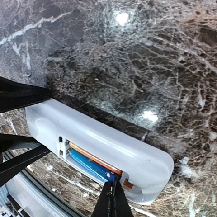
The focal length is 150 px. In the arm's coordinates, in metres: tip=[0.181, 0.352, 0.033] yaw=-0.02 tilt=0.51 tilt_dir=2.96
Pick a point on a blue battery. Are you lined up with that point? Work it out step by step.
Blue battery: at (89, 166)
Spot straight below the gripper: (126, 167)
Gap right in the picture ≈ -0.019 m
Gap up in the picture ≈ 0.009 m
Picture right, in the arm's axes = (cos(yaw), sin(yaw)) = (cos(-0.02), sin(-0.02)) = (1.000, -0.020)
Picture up, in the arm's axes = (-sin(yaw), cos(yaw)) = (0.020, 1.000)
Move = gap right × picture right + gap up × picture up = -0.019 × (1.000, -0.020) + 0.009 × (0.020, 1.000) = (-0.019, 0.009) m
New position = tip + move = (0.181, 0.352) + (-0.019, 0.009) = (0.162, 0.361) m
Distance to move = √((-0.019)² + 0.009²) = 0.021 m
Lined up (within 0.02 m)? 0.021 ≥ 0.02, so no
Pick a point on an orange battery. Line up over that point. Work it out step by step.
Orange battery: at (95, 158)
Spot straight below the gripper: (126, 167)
Gap right in the picture ≈ -0.014 m
Gap up in the picture ≈ 0.017 m
Picture right, in the arm's axes = (cos(yaw), sin(yaw)) = (cos(-0.02), sin(-0.02)) = (1.000, -0.020)
Picture up, in the arm's axes = (-sin(yaw), cos(yaw)) = (0.020, 1.000)
Move = gap right × picture right + gap up × picture up = -0.014 × (1.000, -0.020) + 0.017 × (0.020, 1.000) = (-0.014, 0.017) m
New position = tip + move = (0.181, 0.352) + (-0.014, 0.017) = (0.167, 0.369) m
Distance to move = √((-0.014)² + 0.017²) = 0.022 m
Lined up to begin with (within 0.02 m)? 0.022 ≥ 0.02, so no
